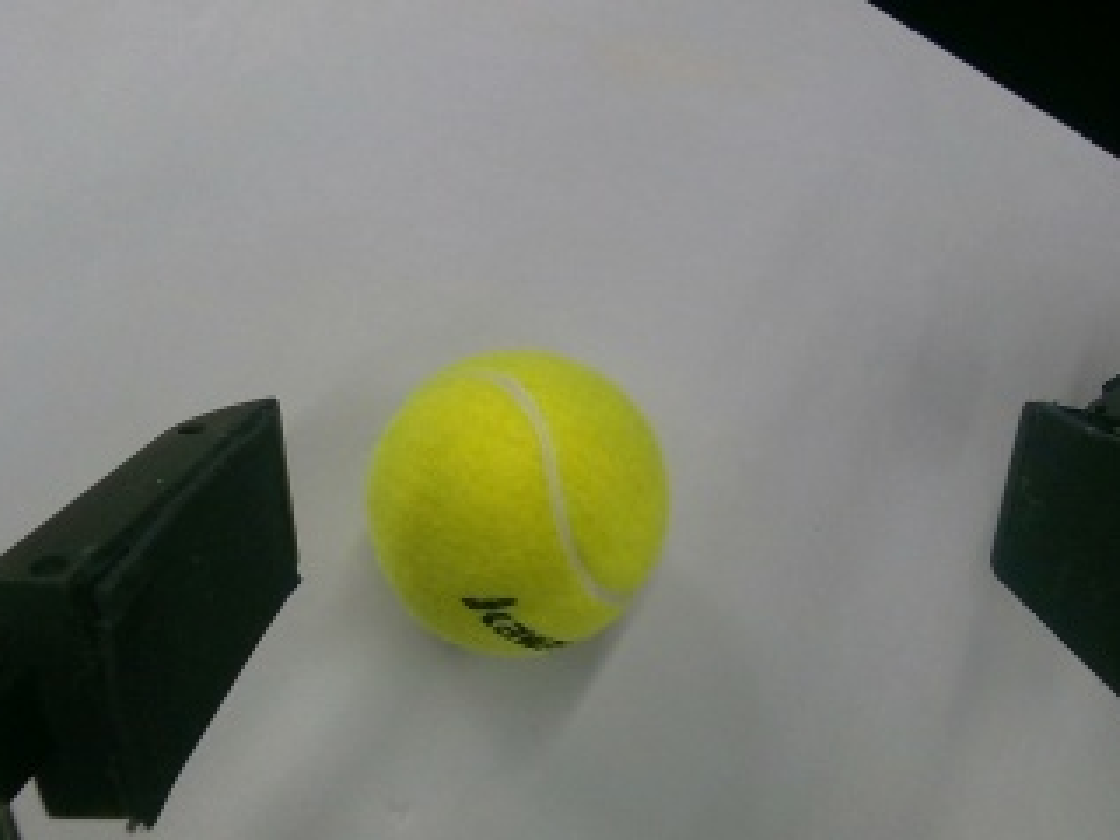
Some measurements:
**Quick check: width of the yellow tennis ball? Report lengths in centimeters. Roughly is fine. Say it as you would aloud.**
six centimetres

